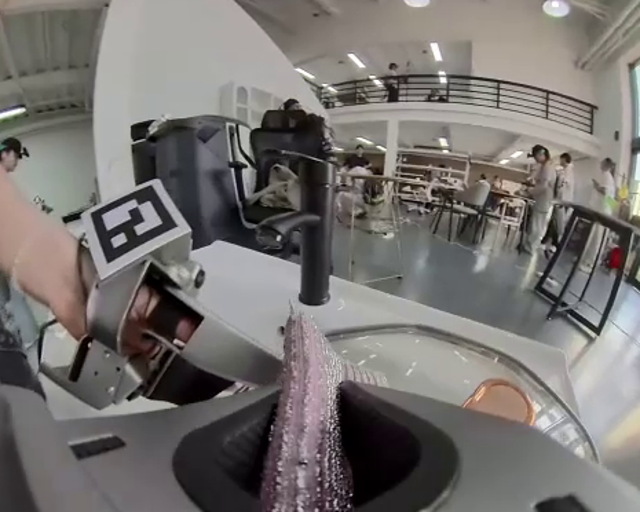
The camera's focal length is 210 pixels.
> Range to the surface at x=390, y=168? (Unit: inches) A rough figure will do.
Approximately 203 inches.
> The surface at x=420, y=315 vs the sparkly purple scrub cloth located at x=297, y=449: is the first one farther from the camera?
Yes.
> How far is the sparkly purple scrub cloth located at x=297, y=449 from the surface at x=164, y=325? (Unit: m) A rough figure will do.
Approximately 0.11 metres.
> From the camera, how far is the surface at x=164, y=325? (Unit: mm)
Approximately 107 millimetres.
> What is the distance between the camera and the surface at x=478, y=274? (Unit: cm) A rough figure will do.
Approximately 147 centimetres.
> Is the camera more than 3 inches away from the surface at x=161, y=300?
Yes.
